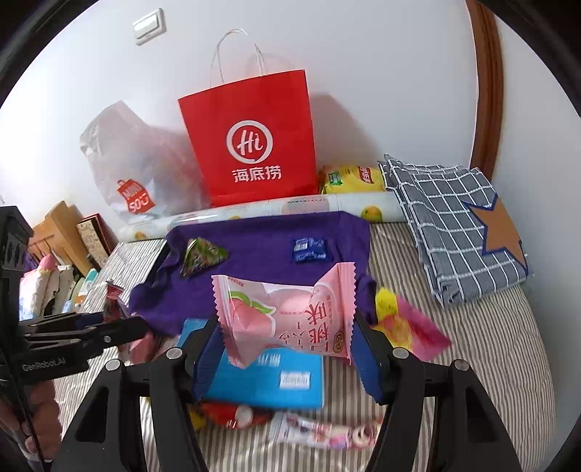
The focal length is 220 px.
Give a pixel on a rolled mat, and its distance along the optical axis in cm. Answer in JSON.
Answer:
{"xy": [290, 211], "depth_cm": 38.3}

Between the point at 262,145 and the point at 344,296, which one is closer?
the point at 344,296

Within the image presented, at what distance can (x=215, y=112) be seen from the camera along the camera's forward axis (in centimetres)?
31.5

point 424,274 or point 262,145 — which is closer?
point 424,274

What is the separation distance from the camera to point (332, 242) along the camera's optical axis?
1.159 feet

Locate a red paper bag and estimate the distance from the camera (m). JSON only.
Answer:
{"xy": [250, 145], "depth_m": 0.359}

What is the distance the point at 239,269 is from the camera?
13.76 inches

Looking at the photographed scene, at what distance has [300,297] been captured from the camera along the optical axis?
9.8 centimetres

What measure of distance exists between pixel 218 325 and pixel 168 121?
0.55 m

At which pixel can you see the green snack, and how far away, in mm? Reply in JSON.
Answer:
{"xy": [203, 254], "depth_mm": 341}

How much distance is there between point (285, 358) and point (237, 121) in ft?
1.17

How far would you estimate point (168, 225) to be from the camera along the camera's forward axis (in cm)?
41.6

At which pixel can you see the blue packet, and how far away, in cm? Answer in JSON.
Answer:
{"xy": [308, 249], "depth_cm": 33.6}

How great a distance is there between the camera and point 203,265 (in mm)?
344

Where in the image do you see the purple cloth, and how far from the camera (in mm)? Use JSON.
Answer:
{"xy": [261, 239], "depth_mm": 388}

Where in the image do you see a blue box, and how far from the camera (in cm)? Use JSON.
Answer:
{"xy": [268, 381], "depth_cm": 17.2}

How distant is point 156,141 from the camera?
365 millimetres

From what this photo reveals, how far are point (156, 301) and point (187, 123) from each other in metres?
0.31

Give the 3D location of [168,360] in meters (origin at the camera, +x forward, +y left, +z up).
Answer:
(0.065, 0.042, -0.038)

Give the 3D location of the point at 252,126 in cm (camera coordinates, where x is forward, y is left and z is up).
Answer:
(33.3, 5.6, 21.2)

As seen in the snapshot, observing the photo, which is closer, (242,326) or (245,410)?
(242,326)

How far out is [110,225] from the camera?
0.67 m

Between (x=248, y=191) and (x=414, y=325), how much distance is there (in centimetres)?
36.8
